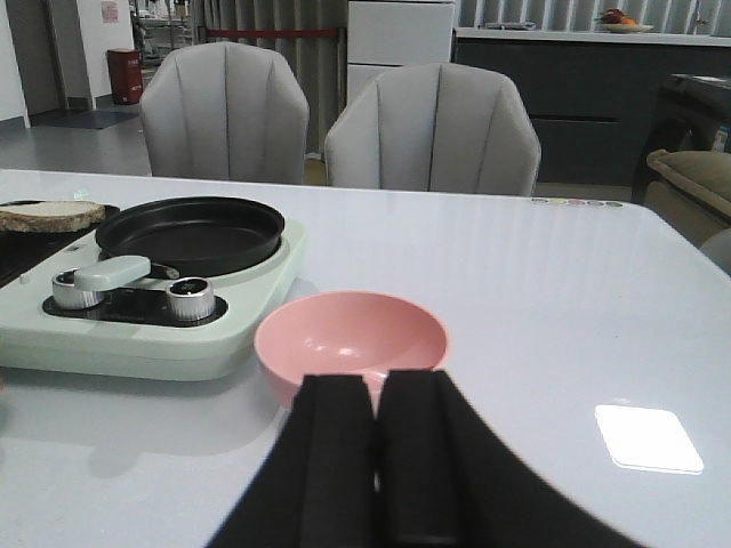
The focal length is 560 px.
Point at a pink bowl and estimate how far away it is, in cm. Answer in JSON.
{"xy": [363, 333], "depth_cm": 43.9}
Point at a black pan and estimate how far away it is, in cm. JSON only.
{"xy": [203, 236], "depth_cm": 55.2}
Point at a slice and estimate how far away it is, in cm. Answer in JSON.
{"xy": [43, 216], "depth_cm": 52.7}
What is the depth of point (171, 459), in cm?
35.8
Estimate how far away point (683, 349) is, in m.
0.49
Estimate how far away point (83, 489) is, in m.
0.34
